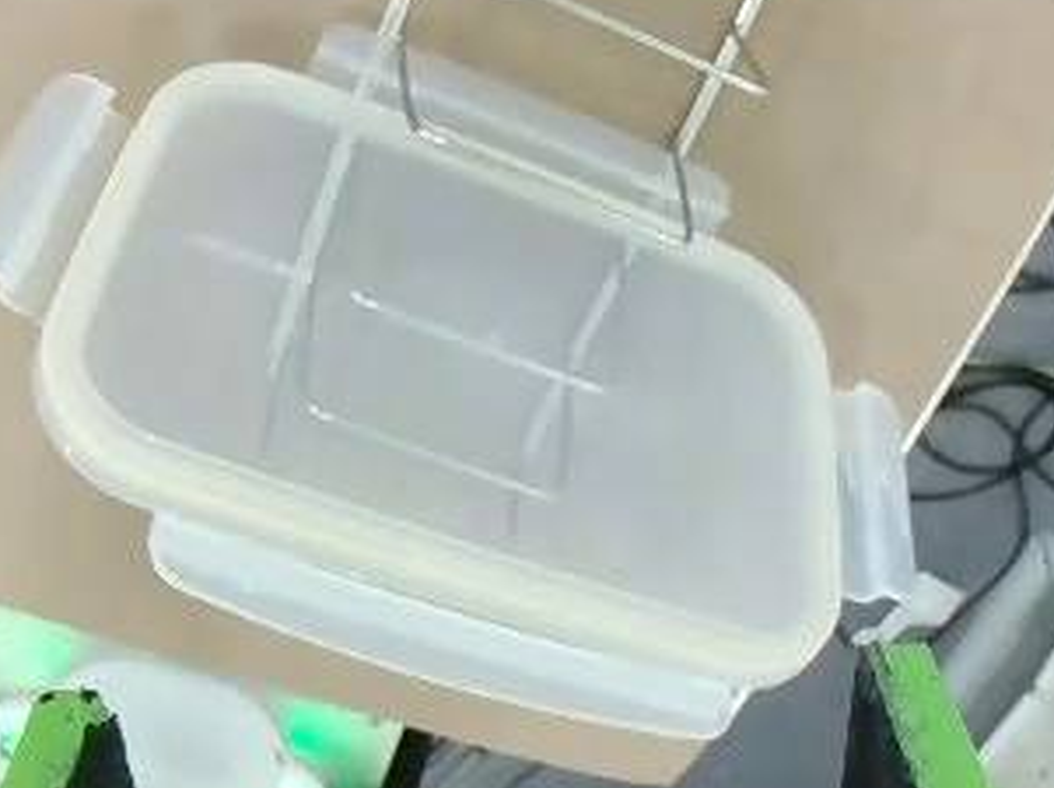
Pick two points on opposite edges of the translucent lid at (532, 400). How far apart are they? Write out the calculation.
True size ≈ 18.1 cm
Edge pixels: (81, 241), (834, 507)
Size in pixels = sqrt((834 - 81)^2 + (507 - 241)^2) = 799 px
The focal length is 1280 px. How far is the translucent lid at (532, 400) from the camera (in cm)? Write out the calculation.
Depth = focal length * true size / size in pixels = 1280 * 18.1 / 799 = 29.0 cm
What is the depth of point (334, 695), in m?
0.470
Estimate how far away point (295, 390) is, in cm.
25.6
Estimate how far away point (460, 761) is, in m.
1.716
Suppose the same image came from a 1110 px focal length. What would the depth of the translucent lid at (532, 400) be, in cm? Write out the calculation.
Depth = focal length * true size / size in pixels = 1110 * 18.1 / 799 = 25.1 cm
